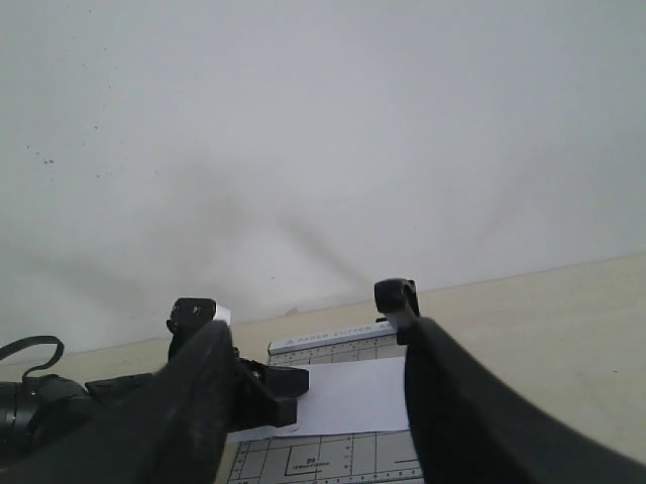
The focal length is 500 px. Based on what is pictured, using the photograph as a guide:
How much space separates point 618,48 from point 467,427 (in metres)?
0.64

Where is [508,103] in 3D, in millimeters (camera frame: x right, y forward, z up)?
(232, 622, 146)

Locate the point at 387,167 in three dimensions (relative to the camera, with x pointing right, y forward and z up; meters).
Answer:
(0.089, 0.673, 0.071)

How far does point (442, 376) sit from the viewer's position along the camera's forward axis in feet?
0.30

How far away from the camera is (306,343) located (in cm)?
60.5

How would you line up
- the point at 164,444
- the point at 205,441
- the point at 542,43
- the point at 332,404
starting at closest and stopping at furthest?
the point at 164,444, the point at 205,441, the point at 332,404, the point at 542,43

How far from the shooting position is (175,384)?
0.283 feet

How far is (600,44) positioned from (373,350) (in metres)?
0.44

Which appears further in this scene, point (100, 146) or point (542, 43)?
point (100, 146)

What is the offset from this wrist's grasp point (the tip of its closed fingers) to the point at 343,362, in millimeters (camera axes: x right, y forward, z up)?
(25, 437, -127)

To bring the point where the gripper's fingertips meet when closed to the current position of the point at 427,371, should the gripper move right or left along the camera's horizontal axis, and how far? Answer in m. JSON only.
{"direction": "right", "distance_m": 0.022}

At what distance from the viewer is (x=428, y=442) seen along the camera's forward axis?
0.333ft

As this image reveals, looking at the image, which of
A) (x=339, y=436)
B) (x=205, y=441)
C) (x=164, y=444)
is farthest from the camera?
(x=339, y=436)

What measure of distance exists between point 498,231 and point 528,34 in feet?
0.83

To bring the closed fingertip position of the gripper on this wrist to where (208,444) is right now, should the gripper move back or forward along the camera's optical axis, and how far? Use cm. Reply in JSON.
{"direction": "back", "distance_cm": 2.3}

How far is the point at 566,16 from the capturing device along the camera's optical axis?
577 millimetres

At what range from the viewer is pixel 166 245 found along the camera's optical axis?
0.76 meters

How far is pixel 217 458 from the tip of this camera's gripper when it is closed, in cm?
3.2

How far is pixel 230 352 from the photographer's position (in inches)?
4.42

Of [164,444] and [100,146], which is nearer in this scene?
[164,444]

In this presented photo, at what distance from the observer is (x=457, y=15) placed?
59.1 cm

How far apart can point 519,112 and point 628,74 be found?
0.13m

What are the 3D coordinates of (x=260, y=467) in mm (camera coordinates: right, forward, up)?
(-54, 444, -219)

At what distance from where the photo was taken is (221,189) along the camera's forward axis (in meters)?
0.72

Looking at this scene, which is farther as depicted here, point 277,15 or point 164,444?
point 277,15

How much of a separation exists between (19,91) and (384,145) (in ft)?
1.68

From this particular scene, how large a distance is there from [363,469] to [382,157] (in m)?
0.39
